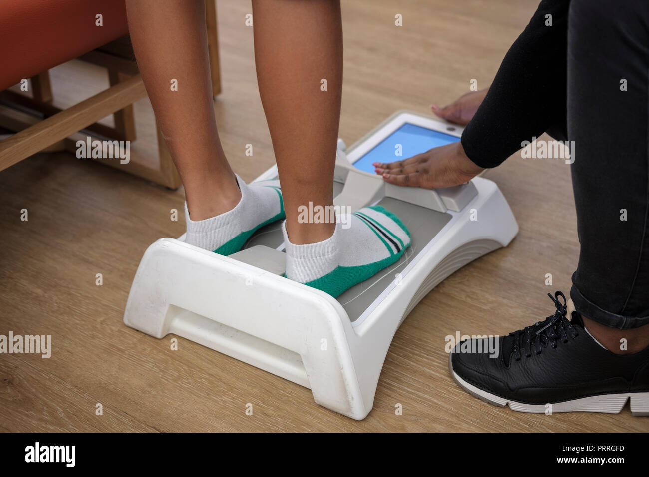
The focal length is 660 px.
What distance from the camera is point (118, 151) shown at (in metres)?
1.42

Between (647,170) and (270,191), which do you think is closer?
(647,170)

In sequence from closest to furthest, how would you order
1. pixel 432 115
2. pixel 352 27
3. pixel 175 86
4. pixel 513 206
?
1. pixel 175 86
2. pixel 513 206
3. pixel 432 115
4. pixel 352 27

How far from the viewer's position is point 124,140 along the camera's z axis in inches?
58.7

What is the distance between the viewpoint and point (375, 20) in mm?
2188

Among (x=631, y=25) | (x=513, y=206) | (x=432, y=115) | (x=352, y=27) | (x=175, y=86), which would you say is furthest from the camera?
(x=352, y=27)

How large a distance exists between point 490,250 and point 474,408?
1.27 ft

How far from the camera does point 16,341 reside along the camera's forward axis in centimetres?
99

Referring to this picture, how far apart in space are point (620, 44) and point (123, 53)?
37.1 inches

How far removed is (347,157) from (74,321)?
0.58m

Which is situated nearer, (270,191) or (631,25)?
(631,25)

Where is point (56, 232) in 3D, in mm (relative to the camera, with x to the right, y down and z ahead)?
(-502, -12, 1240)

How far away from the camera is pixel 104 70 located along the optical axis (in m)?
1.83

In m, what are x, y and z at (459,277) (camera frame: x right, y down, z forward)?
(0.24, 0.07, 1.17)

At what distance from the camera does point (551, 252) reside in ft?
4.01

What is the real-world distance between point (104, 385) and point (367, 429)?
0.37 meters

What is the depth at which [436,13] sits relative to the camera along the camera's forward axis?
2238 millimetres

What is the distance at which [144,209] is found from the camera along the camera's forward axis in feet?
4.33

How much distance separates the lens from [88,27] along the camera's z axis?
1057mm

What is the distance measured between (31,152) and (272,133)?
1.68 ft

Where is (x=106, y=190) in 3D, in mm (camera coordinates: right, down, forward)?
(-452, -99, 1369)
